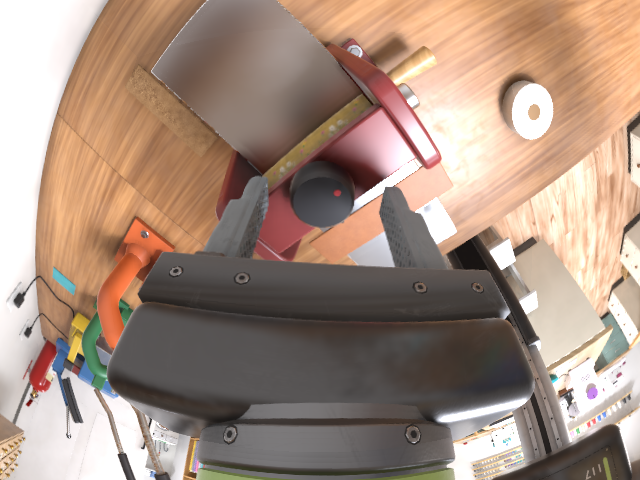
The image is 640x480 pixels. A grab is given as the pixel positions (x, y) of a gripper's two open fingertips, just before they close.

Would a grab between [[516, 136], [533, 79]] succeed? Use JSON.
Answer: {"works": true}

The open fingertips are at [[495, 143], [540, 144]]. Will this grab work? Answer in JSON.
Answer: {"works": false, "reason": "misses"}

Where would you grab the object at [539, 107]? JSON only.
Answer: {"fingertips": [[516, 136], [532, 78]]}

